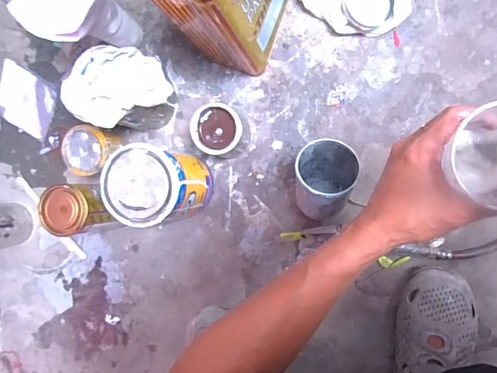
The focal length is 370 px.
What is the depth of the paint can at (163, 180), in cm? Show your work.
Edges: (99, 185), (213, 185)
Actual size ≈ 16.8 cm
Size in the image = 213 - 99 = 114 px
Depth = focal length * actual size / size in the image = 370 * 16.8 / 114 = 54.5 cm
